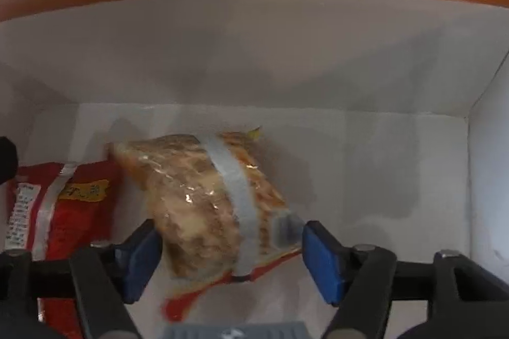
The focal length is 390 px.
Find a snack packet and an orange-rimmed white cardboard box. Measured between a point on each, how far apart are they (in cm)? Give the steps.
Snack packet: pixel (226, 226), depth ≈ 11.8 cm
Orange-rimmed white cardboard box: pixel (424, 104), depth ≈ 18.7 cm
Difference across the image ≈ 11.2 cm
Depth difference = 18.7 - 11.8 = 6.9 cm
Straight-line distance = √(difference across the image² + depth difference²) = √(11.2² + 6.9²) = 13.2 cm
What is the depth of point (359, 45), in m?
0.151
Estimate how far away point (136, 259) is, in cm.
9.9
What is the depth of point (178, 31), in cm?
16.0
